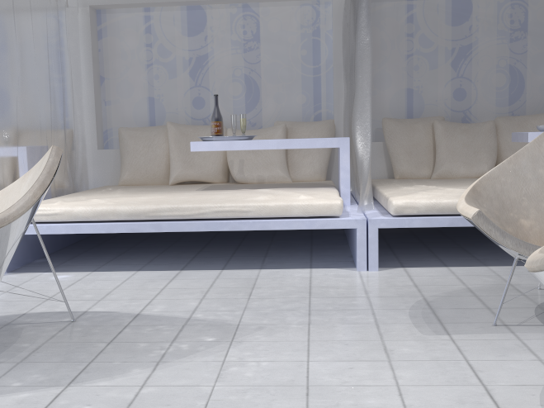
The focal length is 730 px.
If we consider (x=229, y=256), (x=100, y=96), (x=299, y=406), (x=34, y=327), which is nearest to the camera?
(x=299, y=406)

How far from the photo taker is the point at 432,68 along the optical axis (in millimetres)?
6188

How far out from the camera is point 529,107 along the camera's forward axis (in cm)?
617

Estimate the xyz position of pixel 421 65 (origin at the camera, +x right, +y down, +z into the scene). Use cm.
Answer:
(124, -115, 619)

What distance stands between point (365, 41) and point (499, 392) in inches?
96.4

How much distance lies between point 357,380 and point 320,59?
432 centimetres

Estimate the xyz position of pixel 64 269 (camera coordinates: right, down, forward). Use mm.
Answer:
(-1268, 401, 4442)

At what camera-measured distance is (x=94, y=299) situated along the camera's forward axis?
3.57m

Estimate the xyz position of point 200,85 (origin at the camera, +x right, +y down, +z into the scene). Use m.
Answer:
(-0.62, -1.01, 6.31)

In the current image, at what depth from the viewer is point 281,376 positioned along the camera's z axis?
92.4 inches

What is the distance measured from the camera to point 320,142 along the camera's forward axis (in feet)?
16.0

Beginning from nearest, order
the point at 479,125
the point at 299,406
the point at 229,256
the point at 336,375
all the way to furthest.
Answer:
the point at 299,406
the point at 336,375
the point at 229,256
the point at 479,125

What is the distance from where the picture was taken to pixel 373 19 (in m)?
6.18

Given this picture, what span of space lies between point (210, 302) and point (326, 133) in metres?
2.87

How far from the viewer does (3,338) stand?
2891 mm

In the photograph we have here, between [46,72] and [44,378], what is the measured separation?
3412mm

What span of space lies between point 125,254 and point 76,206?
2.64ft

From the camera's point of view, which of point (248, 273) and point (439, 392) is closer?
point (439, 392)

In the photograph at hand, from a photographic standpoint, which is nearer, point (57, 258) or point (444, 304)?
point (444, 304)

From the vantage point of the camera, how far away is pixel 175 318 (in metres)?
3.15

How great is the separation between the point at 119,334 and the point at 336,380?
102 centimetres

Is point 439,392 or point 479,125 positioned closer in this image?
point 439,392

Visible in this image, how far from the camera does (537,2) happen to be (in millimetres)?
6091
